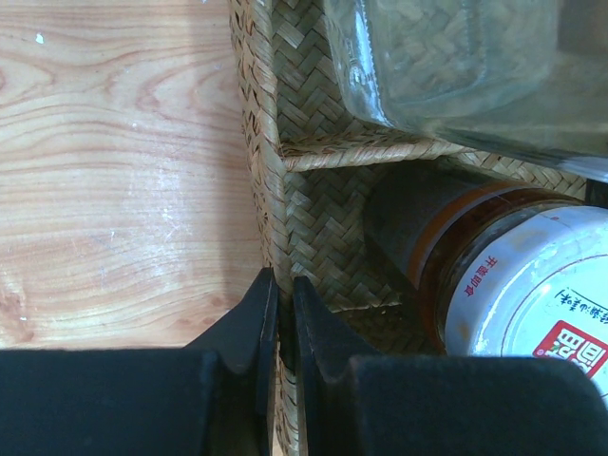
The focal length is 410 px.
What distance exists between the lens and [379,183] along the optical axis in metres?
0.180

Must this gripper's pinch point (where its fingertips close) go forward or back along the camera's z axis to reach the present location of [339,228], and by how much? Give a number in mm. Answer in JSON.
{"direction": "forward", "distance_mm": 38}

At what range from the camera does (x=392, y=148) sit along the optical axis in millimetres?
120

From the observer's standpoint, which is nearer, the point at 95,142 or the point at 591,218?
the point at 591,218

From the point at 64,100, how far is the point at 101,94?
0.047 feet

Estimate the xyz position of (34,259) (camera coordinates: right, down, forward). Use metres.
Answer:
(-0.117, 0.014, 0.172)

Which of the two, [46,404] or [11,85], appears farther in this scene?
[11,85]

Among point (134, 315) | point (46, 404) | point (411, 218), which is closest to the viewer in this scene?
point (46, 404)

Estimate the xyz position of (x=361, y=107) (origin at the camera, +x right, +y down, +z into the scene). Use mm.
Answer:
(21, -45, 154)

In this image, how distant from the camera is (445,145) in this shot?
124mm

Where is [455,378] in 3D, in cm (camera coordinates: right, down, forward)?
(1.2, 1.2, 3.3)

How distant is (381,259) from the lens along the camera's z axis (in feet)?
0.543

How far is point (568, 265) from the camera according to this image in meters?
0.096

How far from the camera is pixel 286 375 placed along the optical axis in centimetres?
12.0

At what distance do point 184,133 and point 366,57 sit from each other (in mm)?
77

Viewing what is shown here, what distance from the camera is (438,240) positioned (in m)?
0.122

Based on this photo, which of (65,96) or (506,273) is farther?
(65,96)

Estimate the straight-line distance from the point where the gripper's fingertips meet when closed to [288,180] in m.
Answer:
0.049

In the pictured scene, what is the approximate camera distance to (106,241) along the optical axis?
0.174 m

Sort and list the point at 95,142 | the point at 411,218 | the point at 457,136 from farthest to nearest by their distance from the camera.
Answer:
the point at 95,142
the point at 411,218
the point at 457,136

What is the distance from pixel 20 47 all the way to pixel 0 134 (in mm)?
34

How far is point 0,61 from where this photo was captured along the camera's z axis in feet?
0.483

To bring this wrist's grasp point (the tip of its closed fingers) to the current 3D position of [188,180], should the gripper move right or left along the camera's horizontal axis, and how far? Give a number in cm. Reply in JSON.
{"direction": "left", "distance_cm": 4.2}

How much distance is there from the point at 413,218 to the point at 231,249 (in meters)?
0.084

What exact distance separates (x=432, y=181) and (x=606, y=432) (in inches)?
4.81

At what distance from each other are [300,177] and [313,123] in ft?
0.074

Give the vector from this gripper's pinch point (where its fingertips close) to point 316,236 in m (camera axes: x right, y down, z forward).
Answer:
(0.012, -0.016, 0.037)
